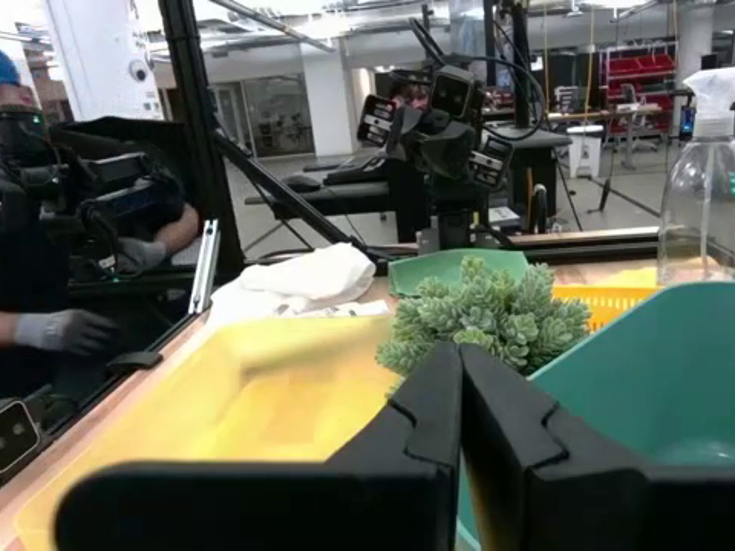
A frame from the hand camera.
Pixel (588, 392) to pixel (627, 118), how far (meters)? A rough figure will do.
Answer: 5.35 meters
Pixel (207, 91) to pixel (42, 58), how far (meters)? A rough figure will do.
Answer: 4.42 meters
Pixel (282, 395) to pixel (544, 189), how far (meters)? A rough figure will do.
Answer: 1.36 meters
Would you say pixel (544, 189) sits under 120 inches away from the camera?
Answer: yes
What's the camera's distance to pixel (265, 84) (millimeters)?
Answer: 4812 millimeters
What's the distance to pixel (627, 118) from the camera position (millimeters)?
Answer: 4726 millimeters
